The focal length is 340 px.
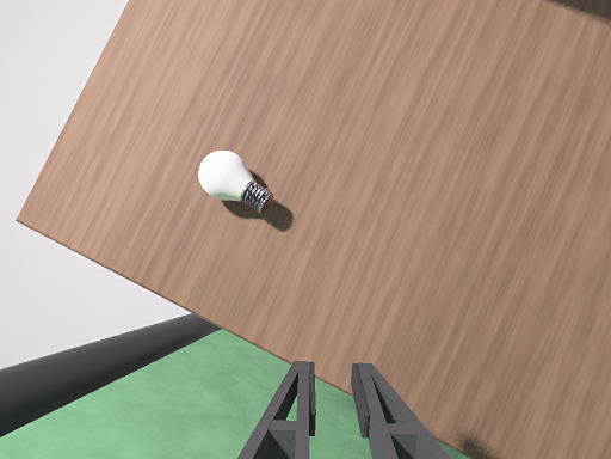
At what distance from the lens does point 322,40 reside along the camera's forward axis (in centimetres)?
21.4

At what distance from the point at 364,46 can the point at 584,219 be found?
16.0cm

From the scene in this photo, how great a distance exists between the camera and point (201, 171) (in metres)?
0.187

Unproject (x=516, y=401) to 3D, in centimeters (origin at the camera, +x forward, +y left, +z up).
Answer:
(17.9, -11.1, -9.0)

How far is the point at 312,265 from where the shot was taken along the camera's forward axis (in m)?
0.199

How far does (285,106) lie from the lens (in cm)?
21.2

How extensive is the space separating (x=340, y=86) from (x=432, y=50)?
0.059m

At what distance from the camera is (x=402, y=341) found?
0.618 ft

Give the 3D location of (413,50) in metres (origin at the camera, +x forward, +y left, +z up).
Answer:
(0.207, -0.066, 0.109)

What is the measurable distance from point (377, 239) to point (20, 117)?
1496mm

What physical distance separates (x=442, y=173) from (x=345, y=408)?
0.677 m

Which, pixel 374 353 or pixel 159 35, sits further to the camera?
pixel 159 35

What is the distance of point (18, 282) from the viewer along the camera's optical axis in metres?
1.121

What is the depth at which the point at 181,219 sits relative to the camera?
211mm

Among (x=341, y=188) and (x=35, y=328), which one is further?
(x=35, y=328)

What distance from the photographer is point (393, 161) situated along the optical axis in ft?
0.657
